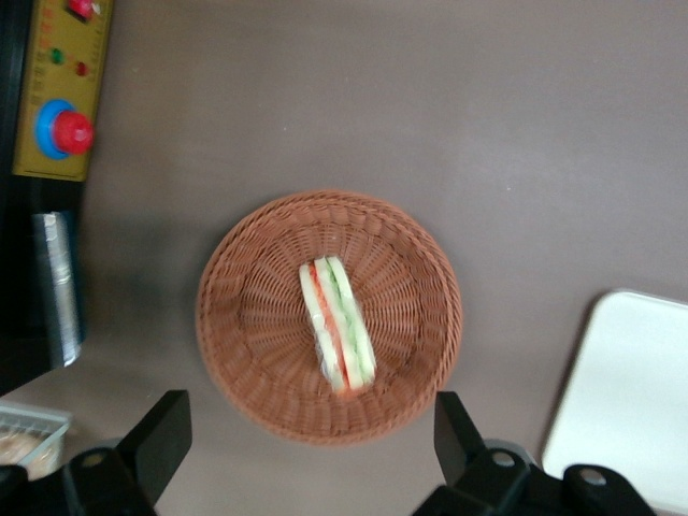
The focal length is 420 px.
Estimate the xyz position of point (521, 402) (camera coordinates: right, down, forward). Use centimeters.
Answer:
(22.3, 17.7, 52.8)

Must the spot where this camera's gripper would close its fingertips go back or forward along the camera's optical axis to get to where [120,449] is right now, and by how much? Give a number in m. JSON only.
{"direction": "back", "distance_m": 0.051}

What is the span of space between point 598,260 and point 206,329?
0.464m

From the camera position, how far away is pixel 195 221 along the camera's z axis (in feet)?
1.631

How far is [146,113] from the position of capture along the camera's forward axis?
18.78 inches

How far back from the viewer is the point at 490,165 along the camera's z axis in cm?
48.0

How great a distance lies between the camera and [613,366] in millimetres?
513

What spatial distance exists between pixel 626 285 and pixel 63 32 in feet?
2.162

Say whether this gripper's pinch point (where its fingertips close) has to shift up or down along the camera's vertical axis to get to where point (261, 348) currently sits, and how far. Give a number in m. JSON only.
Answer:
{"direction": "down", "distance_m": 0.052}

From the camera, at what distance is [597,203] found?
1.589ft

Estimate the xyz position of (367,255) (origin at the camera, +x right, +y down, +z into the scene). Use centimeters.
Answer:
(2.3, -1.0, 48.2)

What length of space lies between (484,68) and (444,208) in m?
0.160

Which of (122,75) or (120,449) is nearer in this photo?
(120,449)

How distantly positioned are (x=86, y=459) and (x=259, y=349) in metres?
0.416

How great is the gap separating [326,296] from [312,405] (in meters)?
0.159

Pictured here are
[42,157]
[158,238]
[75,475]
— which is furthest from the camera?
[158,238]

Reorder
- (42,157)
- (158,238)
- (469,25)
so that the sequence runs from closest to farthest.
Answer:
(42,157), (469,25), (158,238)

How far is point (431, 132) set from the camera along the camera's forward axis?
47.5 cm

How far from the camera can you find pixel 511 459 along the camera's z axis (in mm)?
101

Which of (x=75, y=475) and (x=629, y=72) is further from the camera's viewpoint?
(x=629, y=72)

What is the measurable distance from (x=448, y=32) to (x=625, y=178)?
263mm

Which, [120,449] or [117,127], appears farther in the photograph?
[117,127]

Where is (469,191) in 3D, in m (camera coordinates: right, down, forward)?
(0.142, -0.084, 0.485)

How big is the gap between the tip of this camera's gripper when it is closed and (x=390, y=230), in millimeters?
309

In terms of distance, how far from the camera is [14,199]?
379mm

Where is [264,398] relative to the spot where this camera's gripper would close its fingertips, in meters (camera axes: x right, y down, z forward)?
(-0.086, 0.109, 0.336)

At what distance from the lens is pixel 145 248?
19.83 inches
